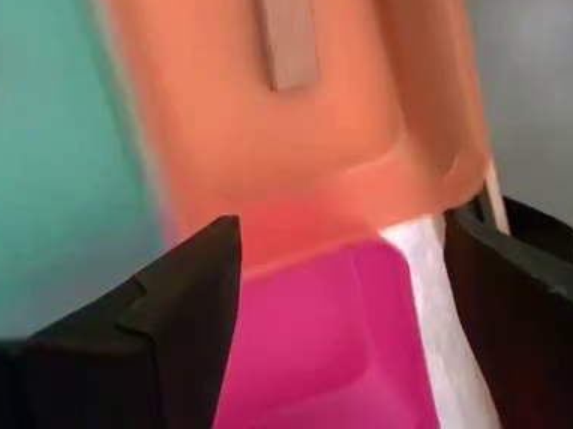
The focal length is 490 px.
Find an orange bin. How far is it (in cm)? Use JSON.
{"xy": [336, 69], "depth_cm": 25.1}
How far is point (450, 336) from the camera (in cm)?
29.4
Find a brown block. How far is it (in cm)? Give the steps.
Location: (287, 3)
Opposite edges: (256, 7), (311, 0)
Apparent size = sqrt((311 - 256)^2 + (7 - 0)^2) = 55 px
Physical size: about 2.6 cm
Distance from the camera = focal length * physical size / apparent size = 490 * 2.6 / 55 = 23.2 cm
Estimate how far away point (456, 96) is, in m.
0.211
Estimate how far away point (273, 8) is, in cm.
23.0
